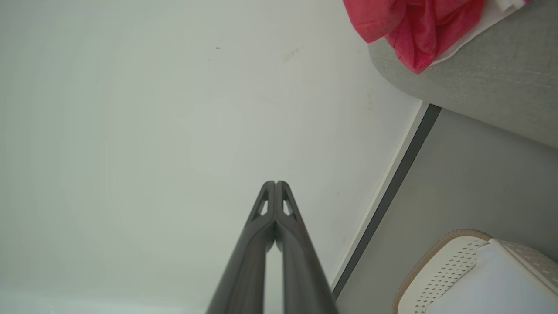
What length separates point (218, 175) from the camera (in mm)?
610

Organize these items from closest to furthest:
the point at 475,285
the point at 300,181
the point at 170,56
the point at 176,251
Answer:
the point at 475,285, the point at 170,56, the point at 300,181, the point at 176,251

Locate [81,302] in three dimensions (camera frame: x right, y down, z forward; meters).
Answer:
(-0.838, 0.549, 0.856)

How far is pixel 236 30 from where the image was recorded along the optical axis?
0.45 metres

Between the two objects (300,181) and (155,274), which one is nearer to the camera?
(300,181)

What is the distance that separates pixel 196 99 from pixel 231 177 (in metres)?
0.23

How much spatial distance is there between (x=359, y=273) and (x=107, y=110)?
0.97 metres

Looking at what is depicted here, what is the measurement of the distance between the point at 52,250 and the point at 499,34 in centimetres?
117.3

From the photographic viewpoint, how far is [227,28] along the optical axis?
44.6cm

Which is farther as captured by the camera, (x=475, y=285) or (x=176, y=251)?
(x=176, y=251)

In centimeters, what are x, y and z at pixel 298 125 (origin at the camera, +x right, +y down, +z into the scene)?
(5.4, -12.8, 55.6)

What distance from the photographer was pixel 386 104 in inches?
21.49

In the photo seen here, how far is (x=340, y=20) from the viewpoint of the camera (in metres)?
0.45

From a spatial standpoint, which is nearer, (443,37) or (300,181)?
(443,37)

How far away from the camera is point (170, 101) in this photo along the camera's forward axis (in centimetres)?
50.9

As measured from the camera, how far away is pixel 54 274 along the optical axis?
766 mm

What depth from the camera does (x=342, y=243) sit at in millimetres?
769

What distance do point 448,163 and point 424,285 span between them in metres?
0.32

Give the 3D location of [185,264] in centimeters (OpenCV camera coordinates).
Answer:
(-34.0, 33.2, 77.5)

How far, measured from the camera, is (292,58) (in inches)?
18.96

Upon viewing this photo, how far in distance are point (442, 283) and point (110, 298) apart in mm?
1155

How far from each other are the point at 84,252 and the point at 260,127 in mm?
769

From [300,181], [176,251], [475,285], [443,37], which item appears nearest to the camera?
[443,37]
